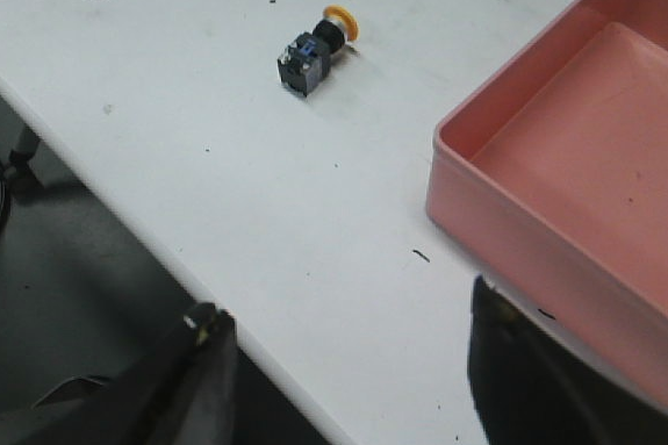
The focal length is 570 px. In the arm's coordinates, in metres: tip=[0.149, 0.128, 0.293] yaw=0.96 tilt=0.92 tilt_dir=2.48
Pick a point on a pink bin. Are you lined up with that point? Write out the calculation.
Pink bin: at (572, 179)
Spot straight below the gripper: below the picture
Gap right in the picture ≈ 0.201 m
Gap up in the picture ≈ 0.217 m
Picture right, in the arm's axes = (cos(yaw), sin(yaw)) = (cos(0.96), sin(0.96)) = (0.574, 0.819)
Picture up, in the arm's axes = (-sin(yaw), cos(yaw)) = (-0.819, 0.574)
Move = gap right × picture right + gap up × picture up = 0.201 × (0.574, 0.819) + 0.217 × (-0.819, 0.574) = (-0.062, 0.289) m
Goal = tip + move = (0.149, 0.128) + (-0.062, 0.289) = (0.087, 0.417) m
Distance to move = √((-0.062)² + 0.289²) = 0.296 m
Lined up (within 0.02 m)? 0.296 ≥ 0.02, so no
